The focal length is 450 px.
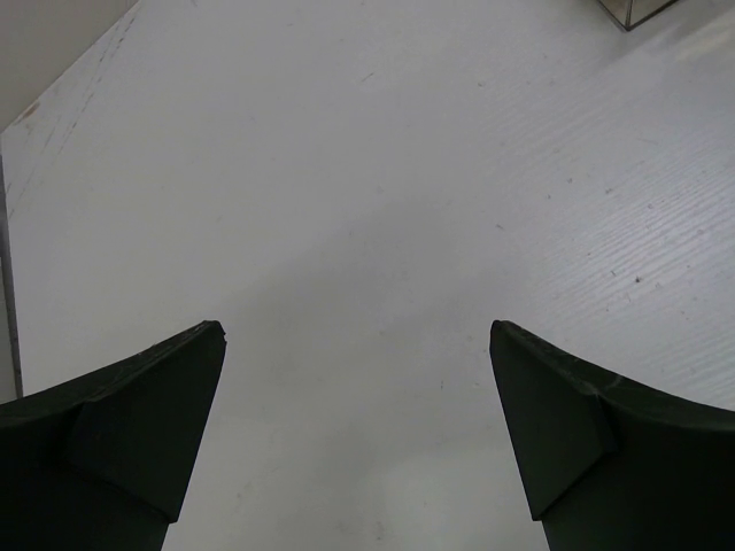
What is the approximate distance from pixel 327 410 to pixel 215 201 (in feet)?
0.609

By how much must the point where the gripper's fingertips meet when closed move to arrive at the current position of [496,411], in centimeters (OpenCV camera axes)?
(7.0, 5.0, 7.9)

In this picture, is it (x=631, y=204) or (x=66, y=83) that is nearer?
(x=631, y=204)

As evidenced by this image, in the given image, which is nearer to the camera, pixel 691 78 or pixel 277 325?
pixel 691 78

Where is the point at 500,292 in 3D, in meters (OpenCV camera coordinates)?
(0.070, 0.006, 0.242)

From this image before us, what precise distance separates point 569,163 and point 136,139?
1.211 ft

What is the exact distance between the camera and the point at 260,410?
0.287m

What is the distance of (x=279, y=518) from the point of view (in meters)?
0.265

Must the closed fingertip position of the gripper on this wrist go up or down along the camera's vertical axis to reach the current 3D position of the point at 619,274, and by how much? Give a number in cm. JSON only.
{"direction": "up", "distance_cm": 2.0}

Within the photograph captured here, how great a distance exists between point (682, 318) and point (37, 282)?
1.678 ft

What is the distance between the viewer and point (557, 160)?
0.803ft

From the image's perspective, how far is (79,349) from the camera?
37.5 cm

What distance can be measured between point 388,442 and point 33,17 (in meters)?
0.523

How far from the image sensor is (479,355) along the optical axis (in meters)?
0.239

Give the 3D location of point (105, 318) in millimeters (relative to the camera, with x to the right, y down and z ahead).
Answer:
(-221, 31, 371)

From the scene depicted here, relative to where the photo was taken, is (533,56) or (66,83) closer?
(533,56)

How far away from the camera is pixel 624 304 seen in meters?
0.216

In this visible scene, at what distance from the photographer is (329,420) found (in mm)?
266

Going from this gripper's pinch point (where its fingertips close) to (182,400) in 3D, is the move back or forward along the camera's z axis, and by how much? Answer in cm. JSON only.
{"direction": "back", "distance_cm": 2.9}

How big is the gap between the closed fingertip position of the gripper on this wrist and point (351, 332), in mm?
124

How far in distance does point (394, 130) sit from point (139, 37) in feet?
1.058

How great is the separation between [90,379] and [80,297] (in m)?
0.352

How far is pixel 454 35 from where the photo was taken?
0.291m

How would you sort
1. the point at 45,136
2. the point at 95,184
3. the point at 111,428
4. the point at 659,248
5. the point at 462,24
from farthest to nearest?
1. the point at 45,136
2. the point at 95,184
3. the point at 462,24
4. the point at 659,248
5. the point at 111,428

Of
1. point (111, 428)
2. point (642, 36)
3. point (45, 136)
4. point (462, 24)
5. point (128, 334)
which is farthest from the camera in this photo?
point (45, 136)

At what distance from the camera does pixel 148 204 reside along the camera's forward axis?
1.246 feet

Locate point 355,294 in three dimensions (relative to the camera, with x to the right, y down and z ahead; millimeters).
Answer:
(-9, 8, 278)
